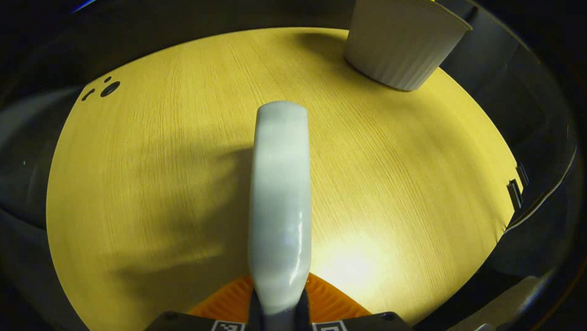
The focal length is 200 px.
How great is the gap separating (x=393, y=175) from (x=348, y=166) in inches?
2.30

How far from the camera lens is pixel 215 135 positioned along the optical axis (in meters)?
0.198

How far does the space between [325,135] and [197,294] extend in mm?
230

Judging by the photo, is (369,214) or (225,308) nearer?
(225,308)

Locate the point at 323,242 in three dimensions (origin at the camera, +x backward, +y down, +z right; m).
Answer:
(-0.170, 0.080, 0.029)

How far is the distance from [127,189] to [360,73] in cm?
38.1

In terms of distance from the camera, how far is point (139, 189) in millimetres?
161

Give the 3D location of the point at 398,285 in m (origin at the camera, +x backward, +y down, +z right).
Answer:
(-0.158, 0.145, 0.121)

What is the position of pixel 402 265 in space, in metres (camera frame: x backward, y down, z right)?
(-0.168, 0.120, 0.123)

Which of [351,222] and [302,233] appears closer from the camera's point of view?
[302,233]

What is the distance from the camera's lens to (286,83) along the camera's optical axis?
248 millimetres

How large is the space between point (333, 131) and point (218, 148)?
12.9 cm

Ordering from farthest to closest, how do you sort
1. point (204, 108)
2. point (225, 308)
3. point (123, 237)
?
point (204, 108) → point (123, 237) → point (225, 308)

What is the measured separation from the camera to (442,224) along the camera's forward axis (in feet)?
0.644

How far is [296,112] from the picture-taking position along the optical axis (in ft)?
0.405

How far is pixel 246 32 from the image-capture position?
1.034ft

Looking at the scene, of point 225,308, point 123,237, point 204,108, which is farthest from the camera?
point 204,108

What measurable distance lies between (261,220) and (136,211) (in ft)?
0.508

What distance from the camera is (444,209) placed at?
205mm

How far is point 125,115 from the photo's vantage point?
0.646ft

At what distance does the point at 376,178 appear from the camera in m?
0.205

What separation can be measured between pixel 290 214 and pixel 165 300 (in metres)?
0.173

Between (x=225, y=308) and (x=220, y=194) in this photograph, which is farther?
(x=220, y=194)
